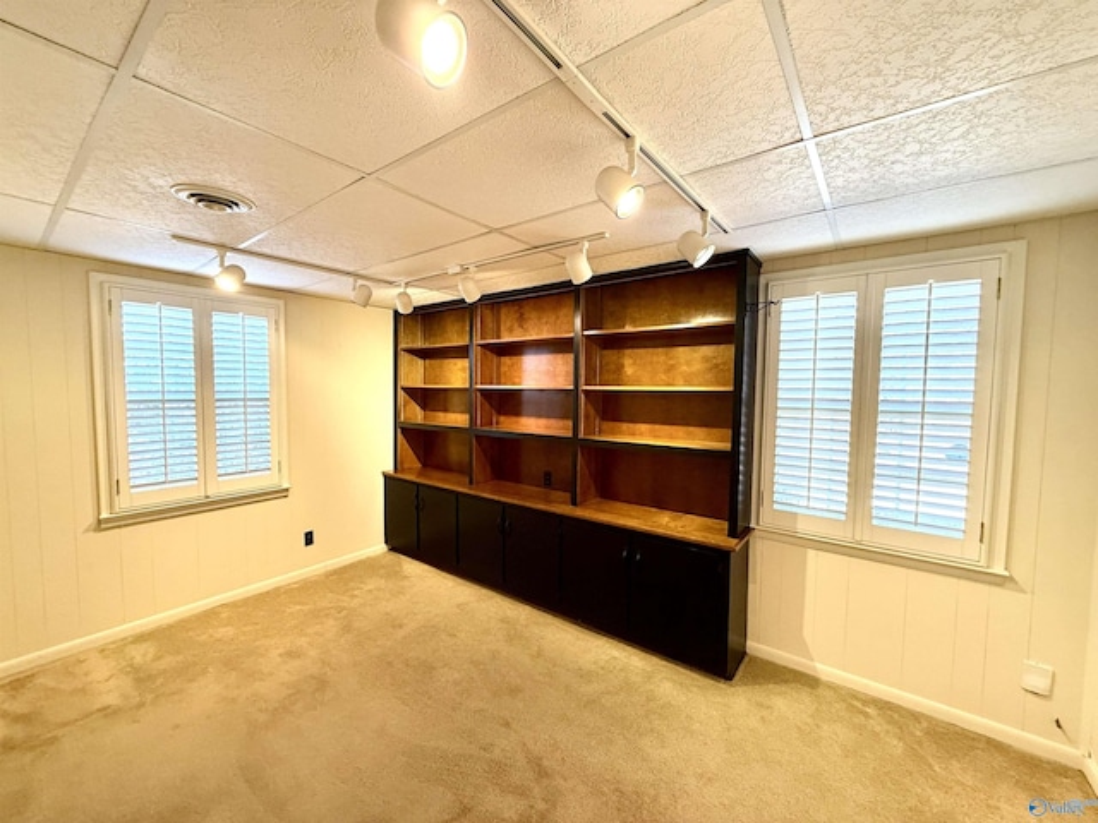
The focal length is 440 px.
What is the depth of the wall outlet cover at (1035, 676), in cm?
202.7
